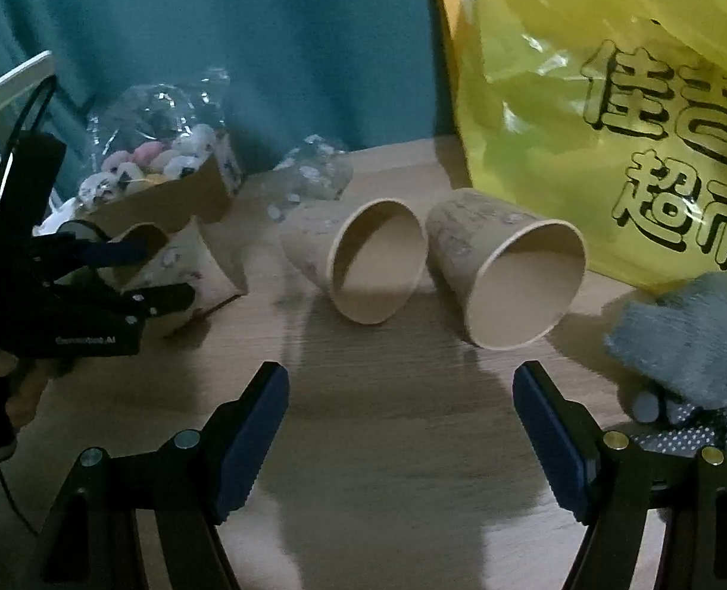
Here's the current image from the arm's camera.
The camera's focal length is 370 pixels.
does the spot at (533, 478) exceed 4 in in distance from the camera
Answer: Yes
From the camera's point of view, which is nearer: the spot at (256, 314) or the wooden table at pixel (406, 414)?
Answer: wooden table at pixel (406, 414)
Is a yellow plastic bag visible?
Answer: Yes
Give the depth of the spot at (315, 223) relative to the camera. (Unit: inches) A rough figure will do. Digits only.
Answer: 8
